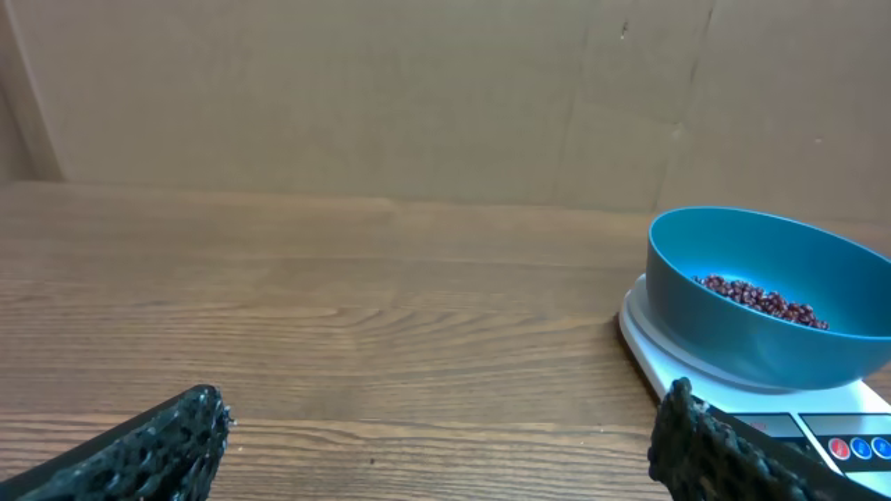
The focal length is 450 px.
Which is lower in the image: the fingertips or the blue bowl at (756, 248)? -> the fingertips
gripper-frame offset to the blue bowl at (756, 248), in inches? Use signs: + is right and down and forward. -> [10.3, 3.7, 10.8]
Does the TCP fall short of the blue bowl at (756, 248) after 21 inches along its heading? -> no
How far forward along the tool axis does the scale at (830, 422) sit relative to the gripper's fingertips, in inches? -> 5.6
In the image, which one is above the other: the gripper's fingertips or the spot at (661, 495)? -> the gripper's fingertips
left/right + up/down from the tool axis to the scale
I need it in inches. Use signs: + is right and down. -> [9.8, 6.1]
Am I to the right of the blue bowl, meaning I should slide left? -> no
